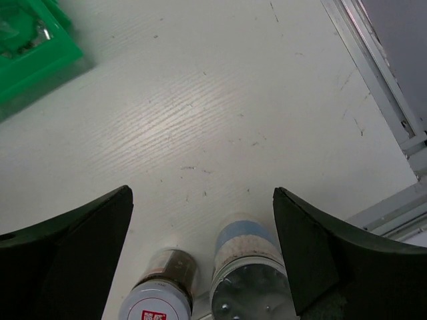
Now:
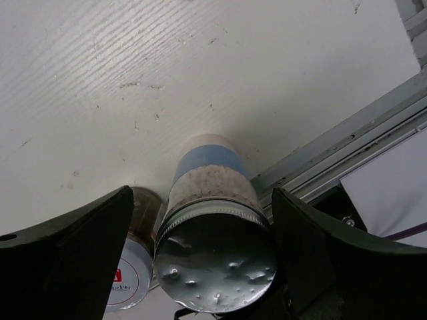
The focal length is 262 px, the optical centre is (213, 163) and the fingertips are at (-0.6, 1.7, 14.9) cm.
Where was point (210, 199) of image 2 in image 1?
[253, 256]
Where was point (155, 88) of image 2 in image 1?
[207, 172]
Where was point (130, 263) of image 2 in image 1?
[175, 309]
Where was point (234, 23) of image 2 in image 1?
[271, 133]
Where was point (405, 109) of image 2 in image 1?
[409, 211]
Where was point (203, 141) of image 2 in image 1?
[240, 217]
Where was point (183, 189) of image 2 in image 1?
[227, 251]
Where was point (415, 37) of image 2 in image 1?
[410, 156]
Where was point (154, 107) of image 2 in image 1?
[203, 186]
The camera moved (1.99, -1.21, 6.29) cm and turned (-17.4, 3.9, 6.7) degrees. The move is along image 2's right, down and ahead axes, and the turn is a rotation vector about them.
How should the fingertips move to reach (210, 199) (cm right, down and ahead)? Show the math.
Same point in image 1: (253, 256)
Lens distortion: small
Corrected for the turn = (253, 256) rotated by (17.4, -3.9, -6.7) degrees = (239, 169)
Parallax in y = 169 - 199 = -30 px
Pixels from centre = 169 - 163 = 6 px
Depth = (focal length · move down - pixels from centre · move ahead) / parallax = (262 · (-1.21) - 6 · 6.29) / (-30) = (-317.02 - 37.74) / (-30) = -354.76 / (-30) = 11.8 cm
Right of the camera = (x - centre x) · depth / focal length = (210 - 213) · 11.8 / 262 = -0.1 cm
Down from the camera = (y - centre y) · depth / focal length = (199 - 163) · 11.8 / 262 = 1.6 cm
Offset = (right, down, depth) - fingertips = (-0.1, 1.6, 11.8) - (-0.6, 1.7, 14.9) = (0.5, -0.1, -3.1) cm
Between the fingers? no
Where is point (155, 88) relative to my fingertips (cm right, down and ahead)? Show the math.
Same point in image 1: (207, 172)
Lens distortion: small
Corrected for the turn = (207, 172) rotated by (17.4, -3.9, -6.7) degrees = (185, 92)
Parallax in x = 185 - 155 = 30 px
Pixels from centre = 185 - 213 = -28 px
Depth = (focal length · move right - pixels from centre · move ahead) / parallax = (262 · 1.99 - (-28) · 6.29) / 30 = (521.38 - (-176.12)) / 30 = 697.5 / 30 = 23.2 cm
Right of the camera = (x - centre x) · depth / focal length = (155 - 213) · 23.2 / 262 = -5.1 cm
Down from the camera = (y - centre y) · depth / focal length = (88 - 163) · 23.2 / 262 = -6.6 cm
Offset = (right, down, depth) - fingertips = (-5.1, -6.6, 23.2) - (-0.6, 1.7, 14.9) = (-4.5, -8.3, 8.3) cm
Between the fingers? no
